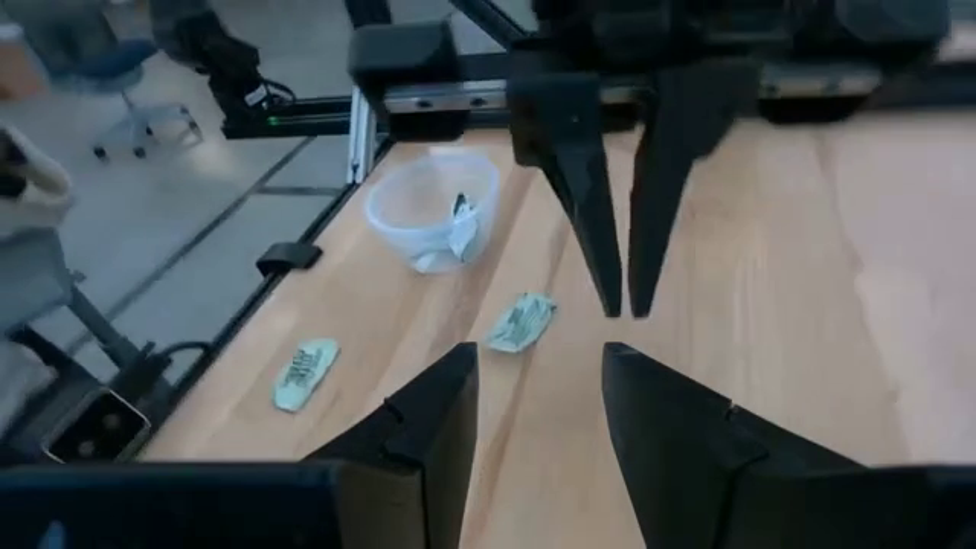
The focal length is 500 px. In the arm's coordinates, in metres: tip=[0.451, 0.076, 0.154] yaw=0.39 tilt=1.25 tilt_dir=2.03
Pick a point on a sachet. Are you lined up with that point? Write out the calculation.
Sachet: at (522, 324)
Where the gripper would land if lowered straight down: below the image
Offset right in the image ≈ -0.022 m
Offset up in the image ≈ 0.158 m
Image right, in the arm's axes = (cos(yaw), sin(yaw)) = (cos(0.39), sin(0.39)) = (0.925, 0.380)
Image up, in the arm's axes = (-sin(yaw), cos(yaw)) = (-0.380, 0.925)
Move = offset right × image right + offset up × image up = -0.022 × (0.925, 0.380) + 0.158 × (-0.380, 0.925) = (-0.080, 0.138) m
Goal = tip + move = (0.451, 0.076) + (-0.080, 0.138) = (0.371, 0.214) m
Distance to move = √((-0.080)² + 0.138²) = 0.160 m
Lined up (within 0.02 m)? 0.160 ≥ 0.02, so no
